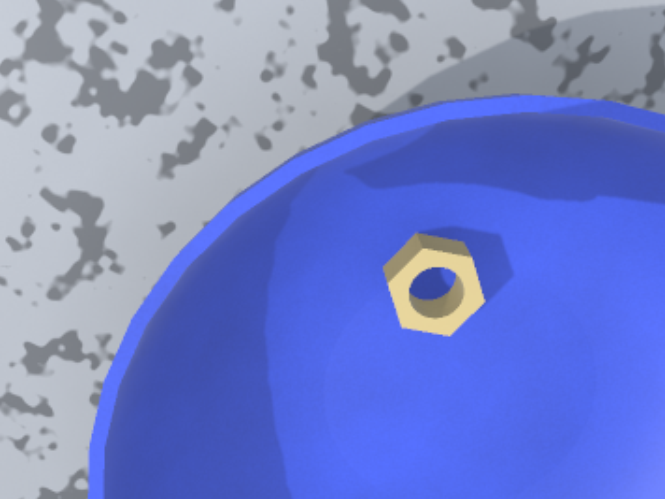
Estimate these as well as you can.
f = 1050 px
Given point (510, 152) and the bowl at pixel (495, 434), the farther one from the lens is the bowl at pixel (495, 434).
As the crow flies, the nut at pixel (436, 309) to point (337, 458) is 5 cm.
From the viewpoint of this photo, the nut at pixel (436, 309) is 24 cm away.
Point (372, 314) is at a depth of 25 cm.
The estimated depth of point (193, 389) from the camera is 23 cm.
